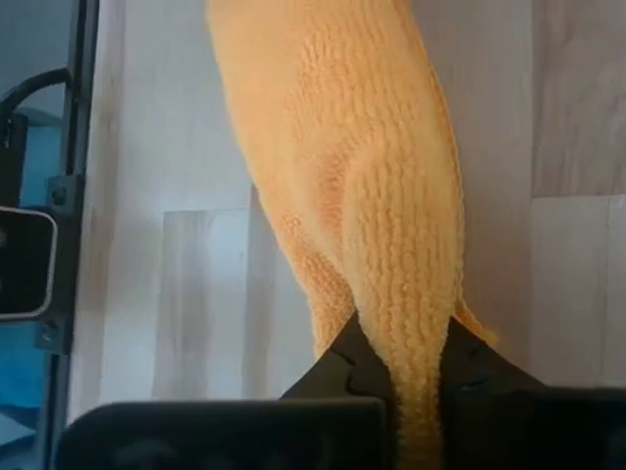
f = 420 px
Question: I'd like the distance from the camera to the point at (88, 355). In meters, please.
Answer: 0.192m

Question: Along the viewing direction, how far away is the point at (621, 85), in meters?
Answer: 0.095m

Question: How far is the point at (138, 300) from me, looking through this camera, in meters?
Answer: 0.179m

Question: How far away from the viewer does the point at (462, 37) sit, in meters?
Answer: 0.116m

